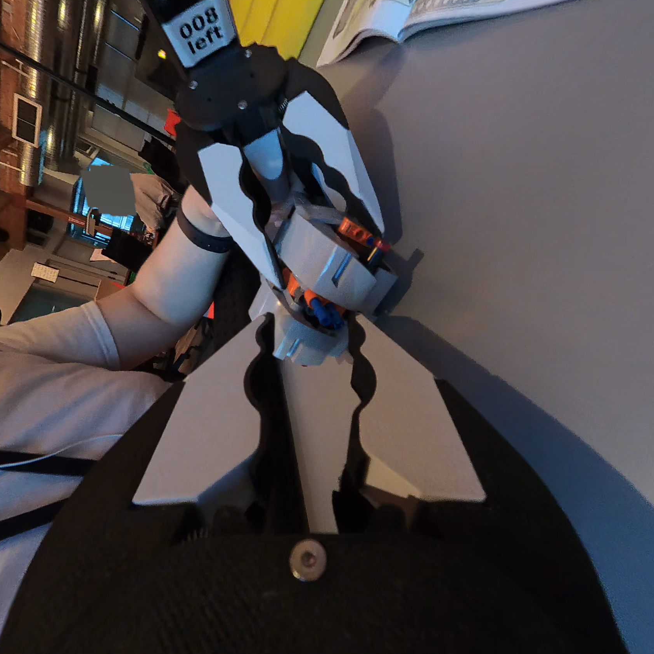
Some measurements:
Q1. At what distance from the camera does the open white instruction manual at [465, 6] appear? Give it in cm.
A1. 18.2 cm.

Q2. Let me know the depth of the spot at pixel [546, 142]. Give it in cm.
A2. 13.0 cm.

Q3. Quick one: depth of the spot at pixel [400, 461]? Give it in cm.
A3. 6.9 cm.

Q4. What is the distance between the camera and the spot at pixel [613, 166]? Give it in cm.
A4. 10.9 cm.

Q5. Tell me if the spot at pixel [644, 636] is nearer to the camera than 14 cm.
A5. Yes.

Q6. From the open white instruction manual at [465, 6], how far is the spot at pixel [127, 32]? Give it in cm.
A6. 746.0 cm.

Q7. For the spot at pixel [127, 32] and the spot at pixel [436, 305], whose distance to the camera is larger?
A7. The spot at pixel [127, 32].

Q8. How far is the spot at pixel [489, 151] from me, looking through this camera? Give it in cm.
A8. 15.0 cm.

